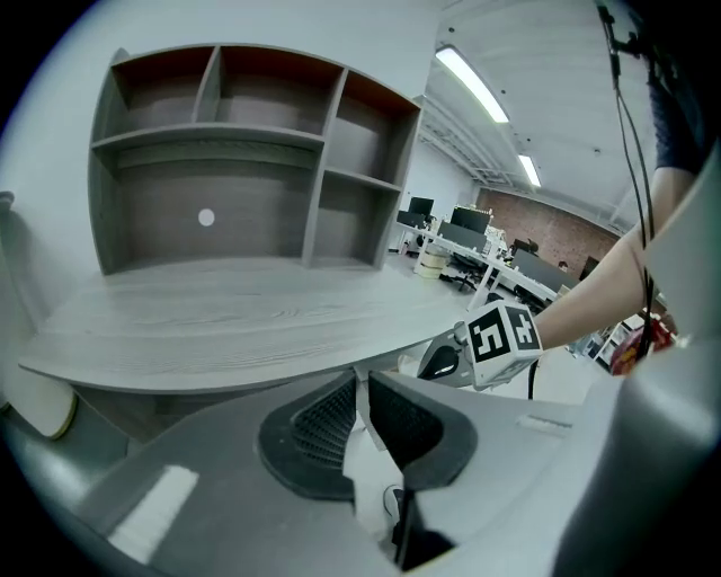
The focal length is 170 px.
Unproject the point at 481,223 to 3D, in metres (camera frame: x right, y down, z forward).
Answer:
(1.682, -0.893, 1.970)

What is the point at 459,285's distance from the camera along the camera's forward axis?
3088mm

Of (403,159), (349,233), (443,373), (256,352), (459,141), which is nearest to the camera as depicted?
(256,352)

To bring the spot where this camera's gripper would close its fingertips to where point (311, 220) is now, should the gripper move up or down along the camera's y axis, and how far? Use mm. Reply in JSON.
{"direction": "up", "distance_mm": 229}

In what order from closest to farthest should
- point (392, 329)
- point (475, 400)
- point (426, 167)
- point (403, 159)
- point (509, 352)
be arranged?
1. point (475, 400)
2. point (509, 352)
3. point (392, 329)
4. point (403, 159)
5. point (426, 167)

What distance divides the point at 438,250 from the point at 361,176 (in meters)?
2.737

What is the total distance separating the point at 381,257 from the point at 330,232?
0.196 metres

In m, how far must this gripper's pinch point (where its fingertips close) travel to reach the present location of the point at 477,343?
0.144

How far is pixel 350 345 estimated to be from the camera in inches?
9.84

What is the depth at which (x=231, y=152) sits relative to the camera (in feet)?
1.003

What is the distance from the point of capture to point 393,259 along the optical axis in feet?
12.274

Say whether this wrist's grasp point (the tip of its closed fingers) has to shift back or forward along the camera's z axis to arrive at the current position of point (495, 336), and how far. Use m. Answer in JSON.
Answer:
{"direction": "forward", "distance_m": 0.040}

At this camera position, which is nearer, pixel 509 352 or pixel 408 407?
pixel 408 407

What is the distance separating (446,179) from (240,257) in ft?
15.872

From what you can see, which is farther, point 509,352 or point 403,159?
point 403,159

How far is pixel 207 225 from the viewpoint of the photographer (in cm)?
37.6

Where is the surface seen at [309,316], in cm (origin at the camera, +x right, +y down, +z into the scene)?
(-8.9, 4.9, 28.9)

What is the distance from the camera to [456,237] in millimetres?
2258

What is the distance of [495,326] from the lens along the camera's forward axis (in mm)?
153

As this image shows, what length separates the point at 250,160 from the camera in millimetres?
346

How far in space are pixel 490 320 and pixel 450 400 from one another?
0.465ft

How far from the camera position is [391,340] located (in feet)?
0.907

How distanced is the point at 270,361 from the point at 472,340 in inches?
9.90

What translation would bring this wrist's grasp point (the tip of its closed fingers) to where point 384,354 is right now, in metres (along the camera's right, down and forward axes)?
(0.031, 0.050, 0.142)

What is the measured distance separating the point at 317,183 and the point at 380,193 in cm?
26.6

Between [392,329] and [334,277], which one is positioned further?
[334,277]

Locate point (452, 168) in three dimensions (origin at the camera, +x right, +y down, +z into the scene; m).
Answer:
(2.345, -3.044, 3.468)
